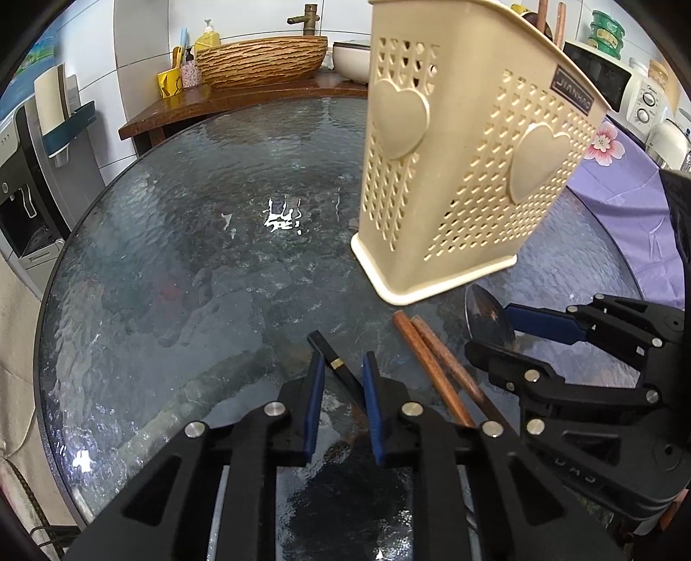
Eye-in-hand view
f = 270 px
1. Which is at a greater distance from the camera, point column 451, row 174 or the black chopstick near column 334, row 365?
The black chopstick near column 334, row 365 is farther.
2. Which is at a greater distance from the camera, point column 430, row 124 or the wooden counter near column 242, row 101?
The wooden counter near column 242, row 101 is farther.
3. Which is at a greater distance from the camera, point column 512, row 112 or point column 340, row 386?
Point column 340, row 386 is farther.
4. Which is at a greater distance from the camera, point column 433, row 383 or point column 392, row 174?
Point column 433, row 383 is farther.
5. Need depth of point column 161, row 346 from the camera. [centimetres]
It's roughly 12.8 centimeters from the lens.
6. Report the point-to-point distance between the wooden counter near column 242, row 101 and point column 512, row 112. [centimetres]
Approximately 65.4 centimeters.
